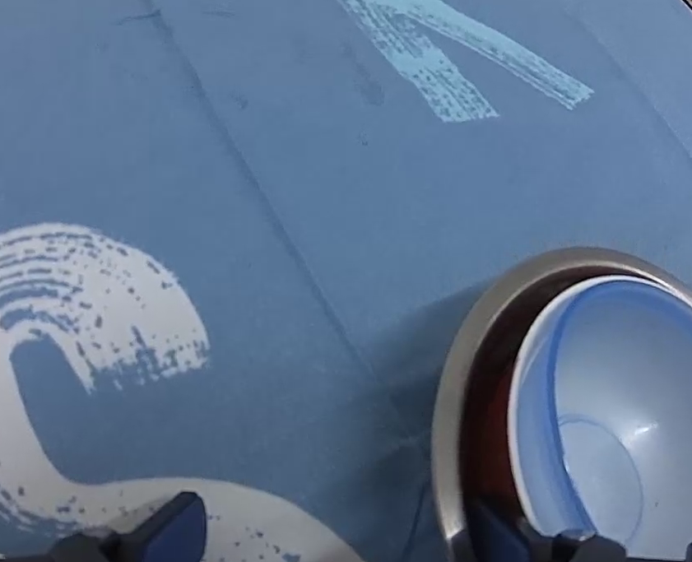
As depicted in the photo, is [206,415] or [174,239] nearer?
[206,415]

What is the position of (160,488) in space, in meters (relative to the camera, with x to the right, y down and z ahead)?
(-0.053, 0.058, 0.162)

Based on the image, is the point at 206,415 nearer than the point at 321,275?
Yes

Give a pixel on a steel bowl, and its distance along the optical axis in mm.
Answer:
(453, 435), 142 mm

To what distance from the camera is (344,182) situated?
0.233m

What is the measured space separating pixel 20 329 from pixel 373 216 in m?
0.130

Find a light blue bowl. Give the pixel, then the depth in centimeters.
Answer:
(647,435), 18.1 centimeters

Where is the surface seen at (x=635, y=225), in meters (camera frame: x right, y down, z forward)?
(0.140, -0.030, 0.275)

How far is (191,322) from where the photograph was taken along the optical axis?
18.9 cm

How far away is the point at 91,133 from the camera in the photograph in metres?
0.213

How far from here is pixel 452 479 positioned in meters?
0.136

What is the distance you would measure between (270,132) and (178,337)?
0.303 ft

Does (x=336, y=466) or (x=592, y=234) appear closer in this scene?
(x=336, y=466)

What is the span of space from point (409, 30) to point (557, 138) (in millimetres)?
92

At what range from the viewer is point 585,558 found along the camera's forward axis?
0.283ft

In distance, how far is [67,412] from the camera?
164 millimetres

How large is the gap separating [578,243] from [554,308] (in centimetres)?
11.3

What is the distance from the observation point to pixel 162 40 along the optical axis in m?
0.245

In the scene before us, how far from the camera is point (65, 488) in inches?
6.06
